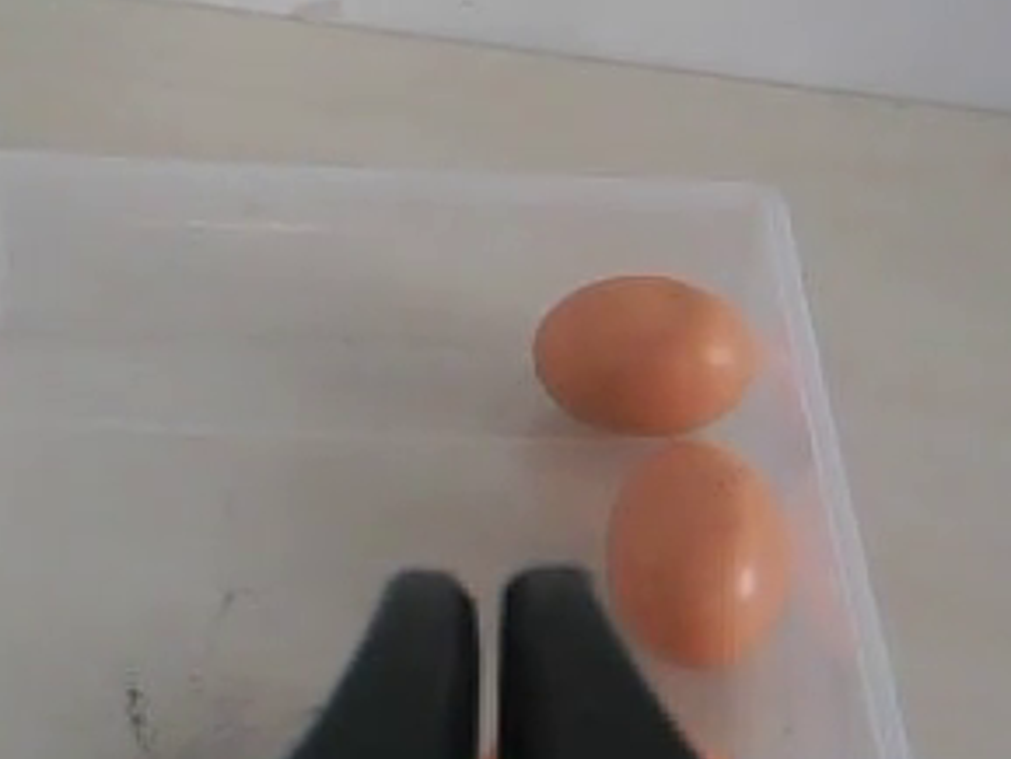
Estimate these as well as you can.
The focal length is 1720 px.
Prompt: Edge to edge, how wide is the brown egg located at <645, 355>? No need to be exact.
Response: About 4 centimetres

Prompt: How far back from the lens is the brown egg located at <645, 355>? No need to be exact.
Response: About 45 centimetres

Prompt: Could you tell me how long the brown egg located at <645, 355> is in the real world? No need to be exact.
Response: About 6 centimetres

